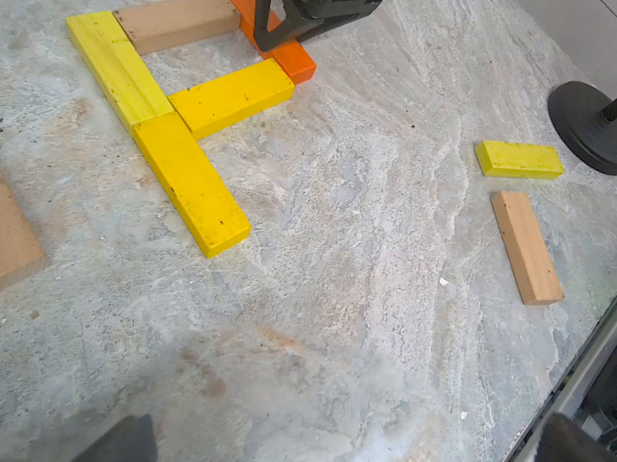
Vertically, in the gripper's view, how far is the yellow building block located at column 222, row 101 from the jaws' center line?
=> Up 0.7 inches
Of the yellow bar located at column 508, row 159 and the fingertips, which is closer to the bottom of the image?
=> The fingertips
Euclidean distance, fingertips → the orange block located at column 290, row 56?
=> 11.0 inches
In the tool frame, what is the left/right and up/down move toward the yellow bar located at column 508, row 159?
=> Right 5.8 inches and down 1.9 inches
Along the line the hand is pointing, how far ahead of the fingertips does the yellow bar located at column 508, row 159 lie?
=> 11.0 inches
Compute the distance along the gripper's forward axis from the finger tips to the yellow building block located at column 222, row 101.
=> 8.5 inches
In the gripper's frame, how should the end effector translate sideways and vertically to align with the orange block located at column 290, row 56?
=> Left 1.7 inches and up 1.4 inches
